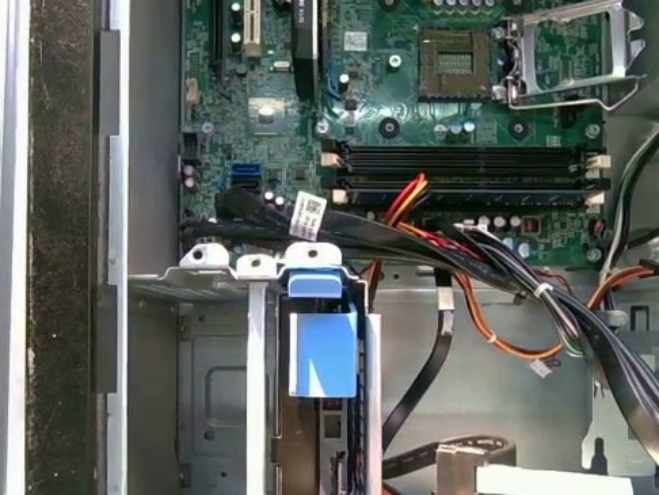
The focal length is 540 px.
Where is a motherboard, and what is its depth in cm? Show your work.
Location: (332, 95)
Endpoints: (185, 130), (604, 130)
Apparent size = 604 - 185 = 419 px
Actual size ≈ 24.2 cm
Depth = focal length × actual size / apparent size = 540 × 24.2 / 419 = 31.2 cm
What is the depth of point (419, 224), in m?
0.300
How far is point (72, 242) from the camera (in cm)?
15.3
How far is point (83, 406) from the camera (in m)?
0.152
